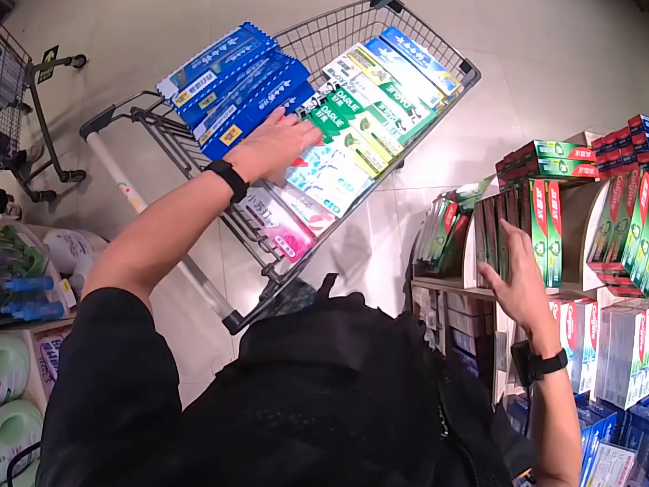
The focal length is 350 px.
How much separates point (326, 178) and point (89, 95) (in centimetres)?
176.4

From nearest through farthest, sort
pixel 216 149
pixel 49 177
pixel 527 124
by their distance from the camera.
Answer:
pixel 216 149 < pixel 49 177 < pixel 527 124

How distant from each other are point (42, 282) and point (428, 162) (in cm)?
169.9

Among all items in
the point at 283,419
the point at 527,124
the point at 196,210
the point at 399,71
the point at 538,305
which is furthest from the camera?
the point at 527,124

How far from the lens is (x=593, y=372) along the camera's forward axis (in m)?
0.590

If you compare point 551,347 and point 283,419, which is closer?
point 283,419

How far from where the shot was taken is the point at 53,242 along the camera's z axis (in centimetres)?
109.6

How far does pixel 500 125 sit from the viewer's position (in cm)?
169.8

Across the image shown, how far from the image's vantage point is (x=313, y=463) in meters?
0.175

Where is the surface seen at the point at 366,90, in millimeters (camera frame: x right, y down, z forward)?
(101, -352, 741)

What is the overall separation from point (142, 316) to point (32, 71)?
5.684 feet

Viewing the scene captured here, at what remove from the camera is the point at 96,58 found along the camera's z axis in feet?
4.962

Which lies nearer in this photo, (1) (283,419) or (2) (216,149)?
(1) (283,419)

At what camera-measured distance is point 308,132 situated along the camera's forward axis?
0.552 meters

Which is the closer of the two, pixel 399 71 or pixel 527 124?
pixel 399 71

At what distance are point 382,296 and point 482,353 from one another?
0.658 meters

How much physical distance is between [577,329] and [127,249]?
0.848 m

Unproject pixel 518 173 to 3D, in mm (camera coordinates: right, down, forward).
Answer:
(537, -200, 838)

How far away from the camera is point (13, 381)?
58.1 centimetres

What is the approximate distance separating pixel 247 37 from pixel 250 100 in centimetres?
17.4

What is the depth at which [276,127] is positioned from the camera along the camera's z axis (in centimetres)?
51.7

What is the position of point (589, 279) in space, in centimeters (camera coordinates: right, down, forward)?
(59.6, 6.4, 60.4)

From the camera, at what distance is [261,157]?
0.471 m
